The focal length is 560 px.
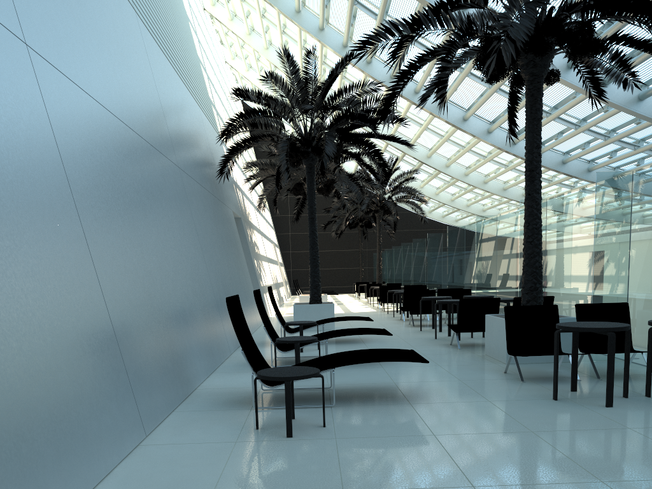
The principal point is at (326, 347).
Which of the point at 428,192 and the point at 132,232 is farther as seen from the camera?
the point at 428,192

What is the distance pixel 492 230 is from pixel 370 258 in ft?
82.8

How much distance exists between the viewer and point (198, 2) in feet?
73.7

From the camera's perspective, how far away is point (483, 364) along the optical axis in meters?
8.01

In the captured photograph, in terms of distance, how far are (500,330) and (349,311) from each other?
12495mm

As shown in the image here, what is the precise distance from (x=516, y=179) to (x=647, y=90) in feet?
36.9

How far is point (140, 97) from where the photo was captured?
25.6 ft

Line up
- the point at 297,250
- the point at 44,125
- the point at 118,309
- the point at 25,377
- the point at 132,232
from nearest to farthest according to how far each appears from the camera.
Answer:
the point at 25,377 < the point at 44,125 < the point at 118,309 < the point at 132,232 < the point at 297,250

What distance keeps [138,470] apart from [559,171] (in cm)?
1962

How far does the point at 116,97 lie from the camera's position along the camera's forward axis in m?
6.56

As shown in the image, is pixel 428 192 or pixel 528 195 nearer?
pixel 528 195

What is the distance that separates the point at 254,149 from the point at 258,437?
117 feet

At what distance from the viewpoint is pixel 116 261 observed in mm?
5142

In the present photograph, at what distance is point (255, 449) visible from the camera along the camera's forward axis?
4.36 m

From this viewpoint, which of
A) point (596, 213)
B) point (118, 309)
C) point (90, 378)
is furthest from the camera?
point (596, 213)

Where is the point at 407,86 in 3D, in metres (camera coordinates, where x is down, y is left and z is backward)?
(-8.96, -2.80, -19.03)

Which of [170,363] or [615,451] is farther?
[170,363]

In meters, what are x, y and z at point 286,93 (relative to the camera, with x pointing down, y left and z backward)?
(-6.17, 0.95, -13.50)

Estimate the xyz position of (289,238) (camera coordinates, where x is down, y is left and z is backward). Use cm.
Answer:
(-749, 251, -3803)

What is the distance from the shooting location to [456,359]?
855 cm

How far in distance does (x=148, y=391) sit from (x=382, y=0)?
1392 cm

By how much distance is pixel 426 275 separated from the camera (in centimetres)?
2168

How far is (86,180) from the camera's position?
4.92m
